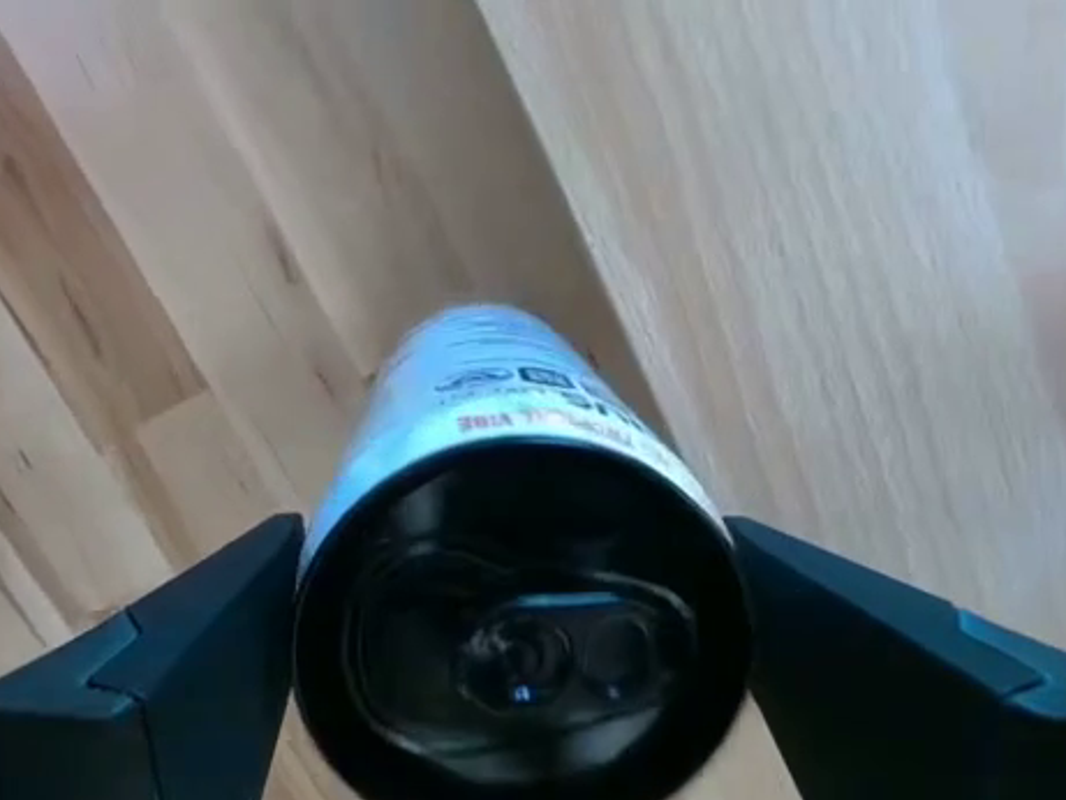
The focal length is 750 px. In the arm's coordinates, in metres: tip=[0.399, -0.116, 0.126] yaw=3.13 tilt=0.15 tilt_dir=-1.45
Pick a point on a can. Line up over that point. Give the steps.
Can: pixel (523, 634)
Where the gripper would land: (530, 545)
Offset right in the image ≈ -0.002 m
Offset up in the image ≈ -0.001 m
Image right, in the arm's axes = (cos(yaw), sin(yaw)) = (cos(3.13), sin(3.13)) = (-1.000, 0.012)
Image up, in the arm's axes = (-sin(yaw), cos(yaw)) = (-0.012, -1.000)
Move = offset right * image right + offset up * image up = -0.002 * (-1.000, 0.012) + (-0.001) * (-0.012, -1.000) = (0.002, 0.001) m
New position = tip + move = (0.399, -0.116) + (0.002, 0.001) = (0.401, -0.115) m
Length of the move = sqrt(0.002^2 + 0.001^2) = 0.002 m
Lined up before the move (within 0.02 m)? 0.002 < 0.02, so yes
